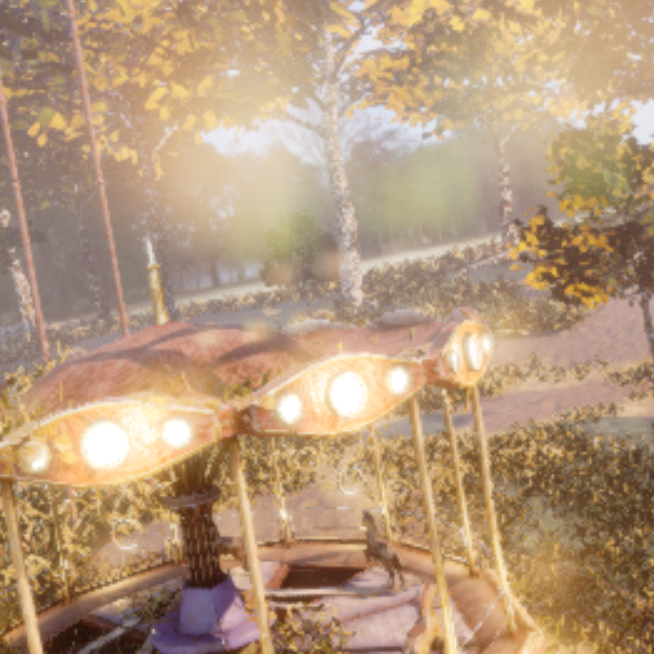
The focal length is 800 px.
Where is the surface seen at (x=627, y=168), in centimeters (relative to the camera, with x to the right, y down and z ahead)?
(825, -442, 2230)

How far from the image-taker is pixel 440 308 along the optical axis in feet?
126

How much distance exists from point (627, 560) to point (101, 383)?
10.2 metres

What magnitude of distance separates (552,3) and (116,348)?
38.4 m

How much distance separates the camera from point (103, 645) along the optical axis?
11.3m

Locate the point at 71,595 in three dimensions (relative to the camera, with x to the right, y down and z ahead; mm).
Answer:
(-4142, 4292, 12825)

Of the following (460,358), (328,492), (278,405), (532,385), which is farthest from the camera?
(532,385)

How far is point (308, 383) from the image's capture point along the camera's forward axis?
6698 mm

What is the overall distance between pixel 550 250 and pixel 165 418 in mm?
17749

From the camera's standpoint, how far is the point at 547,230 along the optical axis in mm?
21796

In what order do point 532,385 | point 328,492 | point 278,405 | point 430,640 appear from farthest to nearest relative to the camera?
1. point 532,385
2. point 328,492
3. point 430,640
4. point 278,405

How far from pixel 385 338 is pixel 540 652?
4.64m

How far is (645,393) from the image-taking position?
2166 centimetres

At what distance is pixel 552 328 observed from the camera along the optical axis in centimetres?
3065

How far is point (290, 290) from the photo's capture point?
185ft

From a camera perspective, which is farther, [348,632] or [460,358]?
[348,632]

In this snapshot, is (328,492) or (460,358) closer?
(460,358)

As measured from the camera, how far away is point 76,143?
6030 cm

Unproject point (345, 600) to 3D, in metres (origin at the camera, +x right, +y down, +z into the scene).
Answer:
(0.24, 3.90, 11.63)

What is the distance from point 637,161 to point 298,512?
13.6 m

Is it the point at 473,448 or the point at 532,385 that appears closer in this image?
the point at 473,448

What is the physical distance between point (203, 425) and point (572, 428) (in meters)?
15.1

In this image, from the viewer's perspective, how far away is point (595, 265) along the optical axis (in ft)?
70.4
